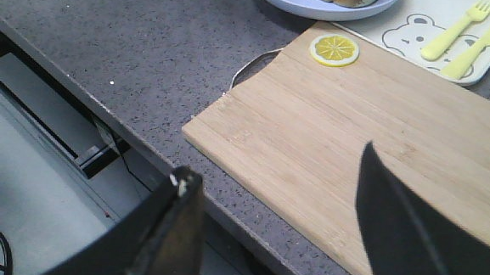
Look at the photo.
Imagine wiping the image blank with a sideways stroke beginning at the left border. Does the lemon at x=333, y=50 vanish ahead of the centre point? No
Going by the picture, should the lemon be shifted right or left to make it more off-centre? Right
